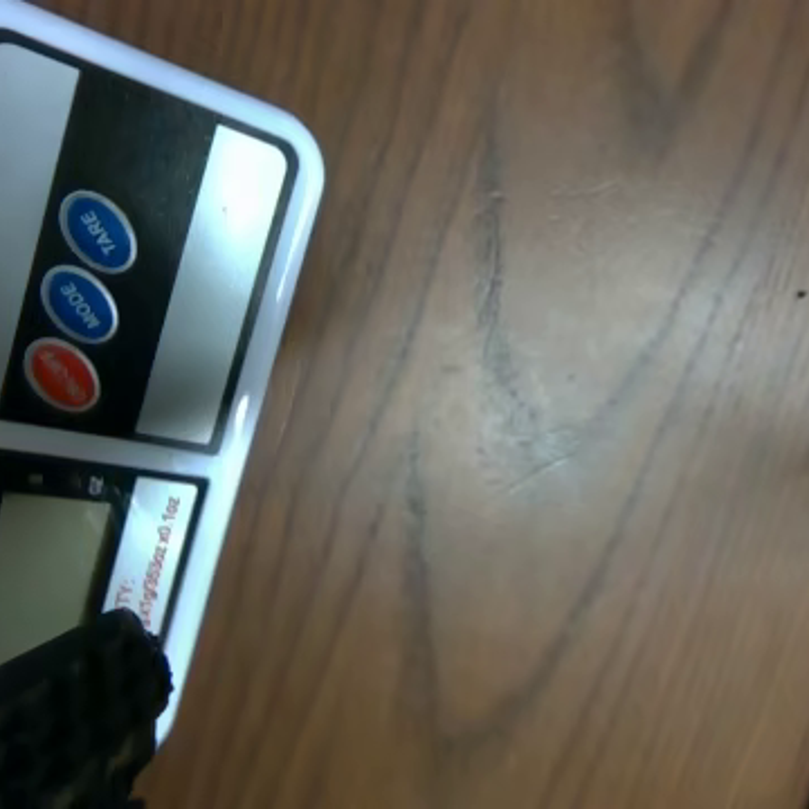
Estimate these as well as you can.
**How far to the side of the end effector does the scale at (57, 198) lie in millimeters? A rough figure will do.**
Left 83 millimetres.

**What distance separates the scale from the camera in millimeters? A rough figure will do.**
132 millimetres.

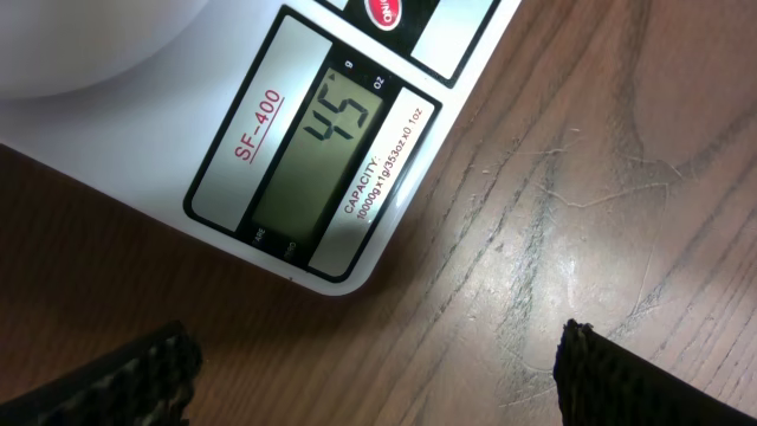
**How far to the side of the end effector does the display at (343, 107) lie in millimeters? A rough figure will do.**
Left 11 millimetres.

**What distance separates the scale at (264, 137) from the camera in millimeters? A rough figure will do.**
116 millimetres.

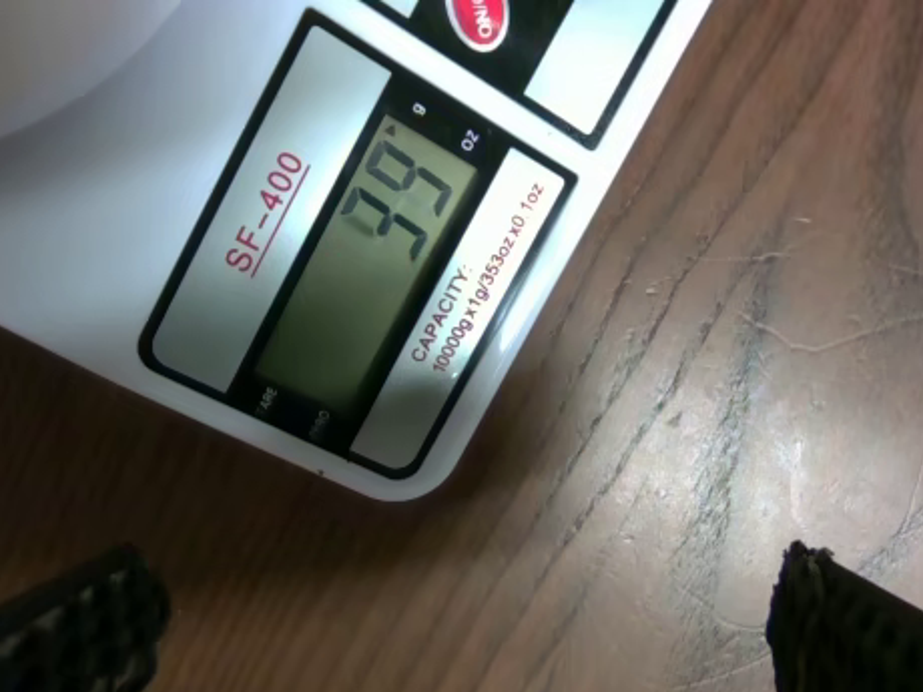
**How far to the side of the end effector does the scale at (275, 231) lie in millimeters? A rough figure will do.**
Left 34 millimetres.

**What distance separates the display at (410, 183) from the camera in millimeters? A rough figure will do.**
119 millimetres.

